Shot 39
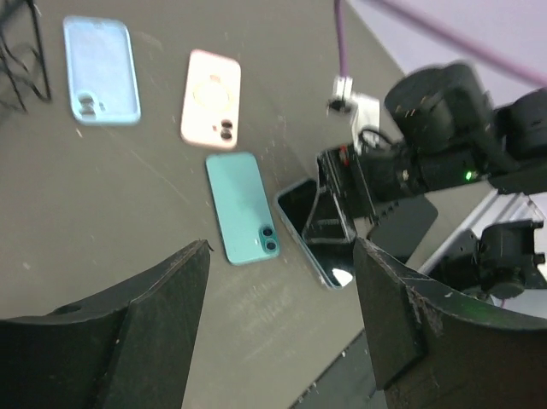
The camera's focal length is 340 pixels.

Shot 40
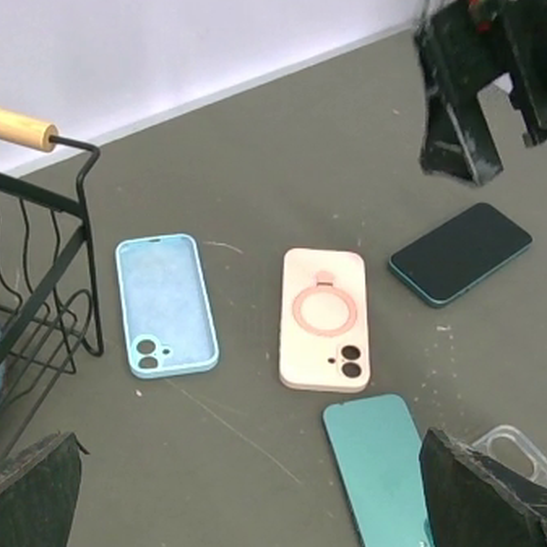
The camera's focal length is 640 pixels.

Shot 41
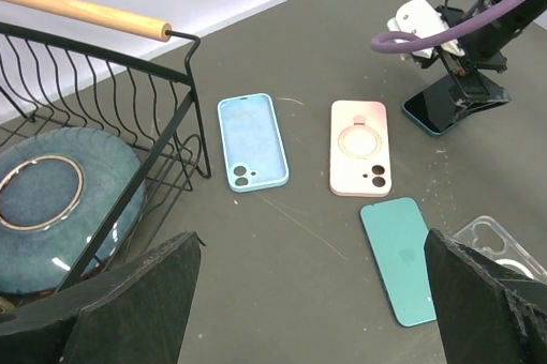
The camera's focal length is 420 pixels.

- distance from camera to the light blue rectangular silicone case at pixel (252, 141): 56 cm
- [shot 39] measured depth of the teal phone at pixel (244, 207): 43 cm
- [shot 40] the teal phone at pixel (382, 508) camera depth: 47 cm
